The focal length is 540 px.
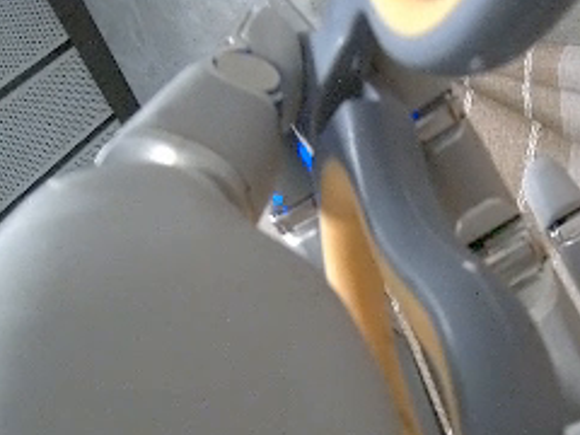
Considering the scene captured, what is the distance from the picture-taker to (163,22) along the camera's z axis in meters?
1.463

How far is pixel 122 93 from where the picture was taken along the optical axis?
169.9 cm

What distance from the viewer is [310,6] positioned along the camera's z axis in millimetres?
1183

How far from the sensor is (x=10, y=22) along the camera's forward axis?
4.800 ft
